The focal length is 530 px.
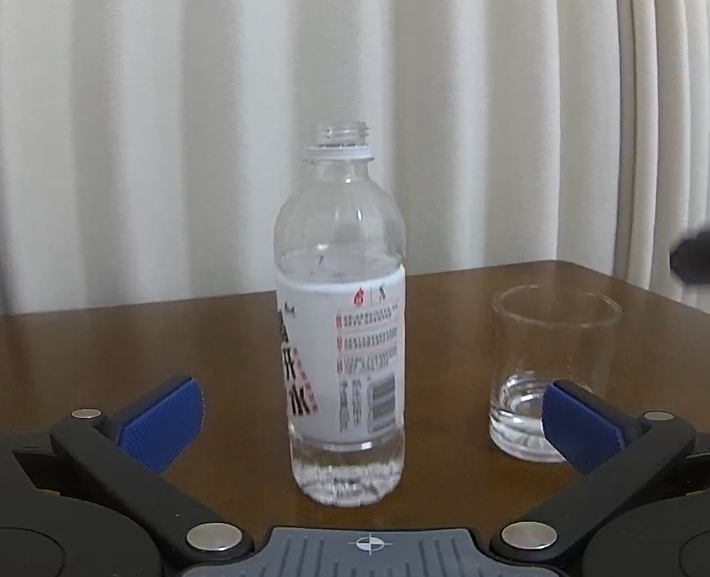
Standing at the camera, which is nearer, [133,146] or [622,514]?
[622,514]

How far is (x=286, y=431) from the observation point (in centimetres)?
32.5

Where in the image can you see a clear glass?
(553, 370)

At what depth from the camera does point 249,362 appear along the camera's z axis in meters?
0.424

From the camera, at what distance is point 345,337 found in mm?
224

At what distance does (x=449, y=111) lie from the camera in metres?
0.643

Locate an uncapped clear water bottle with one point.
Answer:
(341,331)

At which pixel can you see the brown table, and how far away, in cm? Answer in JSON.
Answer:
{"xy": [158, 345], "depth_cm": 45.2}

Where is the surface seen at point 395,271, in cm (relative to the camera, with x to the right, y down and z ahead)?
(1.8, -0.8, 23.4)

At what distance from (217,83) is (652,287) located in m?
0.695

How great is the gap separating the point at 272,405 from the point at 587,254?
23.30 inches

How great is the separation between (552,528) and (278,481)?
9.22 inches

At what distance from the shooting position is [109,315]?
20.75 inches

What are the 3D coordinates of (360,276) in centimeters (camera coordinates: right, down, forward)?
(0.2, -0.5, 22.1)

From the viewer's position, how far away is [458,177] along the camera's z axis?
668 millimetres

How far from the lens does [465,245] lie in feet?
2.307

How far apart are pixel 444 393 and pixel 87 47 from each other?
20.23 inches

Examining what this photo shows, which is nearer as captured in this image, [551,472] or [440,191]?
[551,472]

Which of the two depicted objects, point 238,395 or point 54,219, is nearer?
point 238,395

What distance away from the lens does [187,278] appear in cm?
62.4
